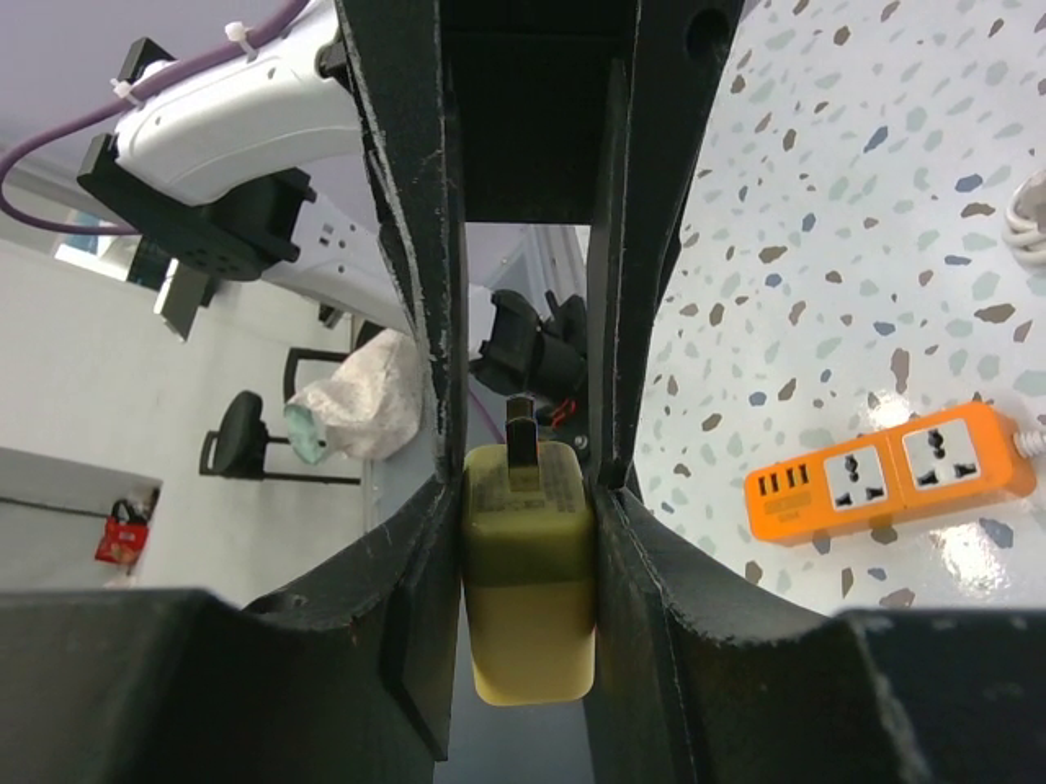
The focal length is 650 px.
Find the true width of the orange power strip at pixel [950, 461]. Tell me briefly. Somewhere near 2.1 in.
Report the longest visible dimension of the orange power strip at pixel [950, 461]. Tell me briefly. 6.2 in or so.
Work out how far the yellow-tan plug at pixel [528, 515] is from the camera's viewpoint. Answer in a sentence. It's roughly 4.8 in from the lens.
